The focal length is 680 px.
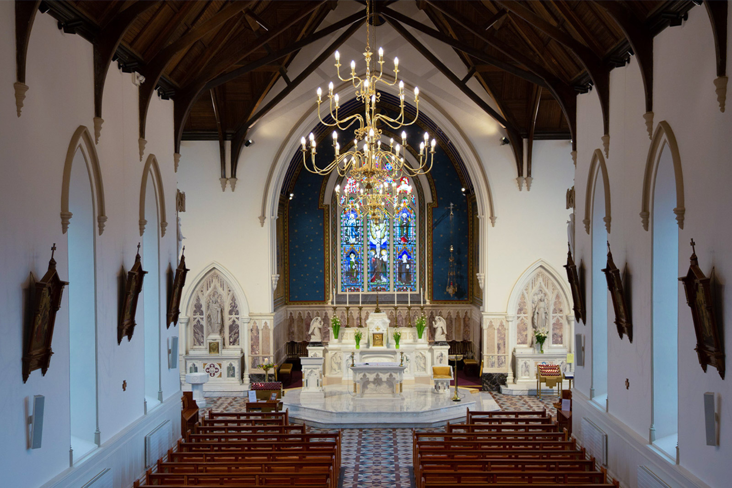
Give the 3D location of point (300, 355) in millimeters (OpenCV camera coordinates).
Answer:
(-1912, 3274, 20031)

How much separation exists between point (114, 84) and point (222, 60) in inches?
108

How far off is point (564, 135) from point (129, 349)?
11.4 meters

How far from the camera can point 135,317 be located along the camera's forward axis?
10.0 metres

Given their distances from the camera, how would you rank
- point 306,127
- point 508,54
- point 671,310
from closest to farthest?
point 671,310, point 508,54, point 306,127

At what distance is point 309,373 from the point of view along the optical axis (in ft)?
51.8

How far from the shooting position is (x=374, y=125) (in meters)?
9.62

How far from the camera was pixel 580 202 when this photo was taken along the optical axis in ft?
38.4

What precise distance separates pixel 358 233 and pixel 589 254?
10.0 meters

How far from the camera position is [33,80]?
6906 millimetres

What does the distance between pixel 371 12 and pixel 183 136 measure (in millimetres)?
5837

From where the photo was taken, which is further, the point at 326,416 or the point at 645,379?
the point at 326,416

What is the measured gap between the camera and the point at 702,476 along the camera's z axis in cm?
682

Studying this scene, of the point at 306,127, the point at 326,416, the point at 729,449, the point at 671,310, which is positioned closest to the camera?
the point at 729,449

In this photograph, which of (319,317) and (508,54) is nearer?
(508,54)

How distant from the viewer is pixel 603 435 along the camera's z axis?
10117 millimetres

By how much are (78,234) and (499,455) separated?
627cm

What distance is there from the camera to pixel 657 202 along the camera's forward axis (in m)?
8.40

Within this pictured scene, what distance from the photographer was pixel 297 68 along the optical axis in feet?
52.9

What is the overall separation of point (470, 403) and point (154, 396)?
689 cm

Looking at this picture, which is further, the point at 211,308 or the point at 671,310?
the point at 211,308

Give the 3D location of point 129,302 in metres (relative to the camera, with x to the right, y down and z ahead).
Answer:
(-3.31, 0.82, 9.54)

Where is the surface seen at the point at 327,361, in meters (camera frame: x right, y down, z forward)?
(-1.00, 3.05, 17.80)
